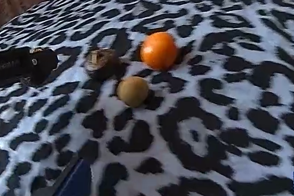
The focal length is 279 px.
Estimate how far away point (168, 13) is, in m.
0.37
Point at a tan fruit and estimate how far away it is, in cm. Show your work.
Location: (132, 91)
Edge pixels: (121, 80), (145, 99)
Span in pixels = √((145 - 121)² + (99 - 80)²) = 31 px
Physical span ≈ 2.8 cm
Distance = focal length · physical span / span in pixels = 279 · 2.8 / 31 = 25.2 cm
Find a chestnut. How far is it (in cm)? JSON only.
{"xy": [101, 60], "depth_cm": 28.6}
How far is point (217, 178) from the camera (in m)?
0.18
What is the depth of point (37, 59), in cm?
20.8
